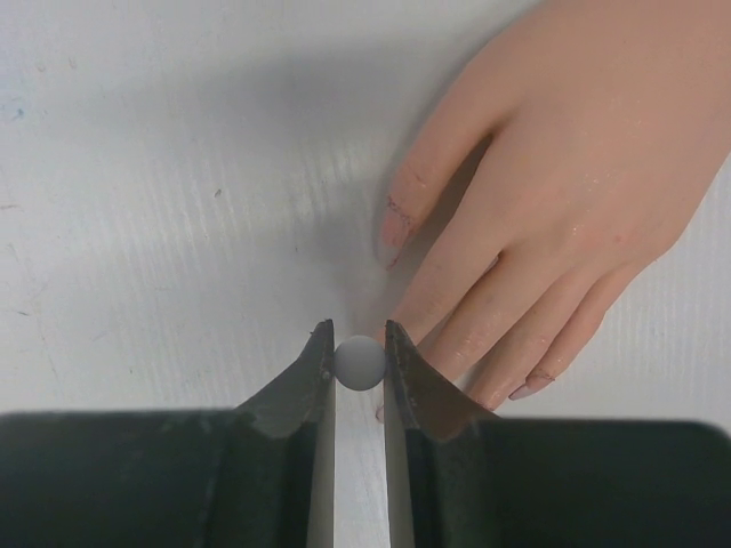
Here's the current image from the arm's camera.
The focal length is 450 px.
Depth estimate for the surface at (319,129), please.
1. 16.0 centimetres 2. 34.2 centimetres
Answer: 1. 16.0 centimetres
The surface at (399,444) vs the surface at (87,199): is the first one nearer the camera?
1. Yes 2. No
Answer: 1. Yes
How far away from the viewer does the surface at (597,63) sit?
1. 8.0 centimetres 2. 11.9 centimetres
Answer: 2. 11.9 centimetres
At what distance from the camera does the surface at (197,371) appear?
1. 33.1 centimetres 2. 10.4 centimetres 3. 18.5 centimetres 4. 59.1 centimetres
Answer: 3. 18.5 centimetres
